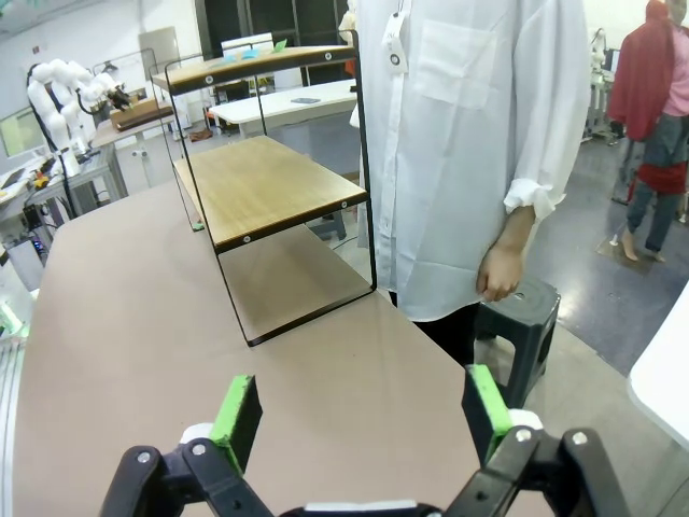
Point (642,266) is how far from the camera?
Close to 65.0 inches.
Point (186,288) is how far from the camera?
Close to 24.8 inches.
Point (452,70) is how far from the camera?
Close to 19.3 inches.
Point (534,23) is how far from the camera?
Close to 15.8 inches.
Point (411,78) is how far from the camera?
Close to 21.1 inches.
